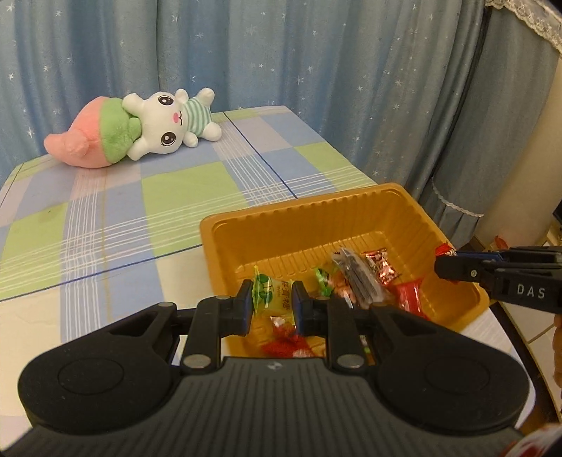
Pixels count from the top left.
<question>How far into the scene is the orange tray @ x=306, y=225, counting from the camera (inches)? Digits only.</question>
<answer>12</answer>
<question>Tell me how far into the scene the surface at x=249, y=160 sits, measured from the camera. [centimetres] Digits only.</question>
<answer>47</answer>
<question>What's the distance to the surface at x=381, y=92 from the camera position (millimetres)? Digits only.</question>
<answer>914</answer>
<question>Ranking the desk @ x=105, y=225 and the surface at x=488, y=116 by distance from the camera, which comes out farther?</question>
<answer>surface at x=488, y=116</answer>
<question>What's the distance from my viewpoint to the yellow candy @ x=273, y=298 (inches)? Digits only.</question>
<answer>6</answer>
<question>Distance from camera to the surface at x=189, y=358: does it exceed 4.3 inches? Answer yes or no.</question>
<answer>no</answer>
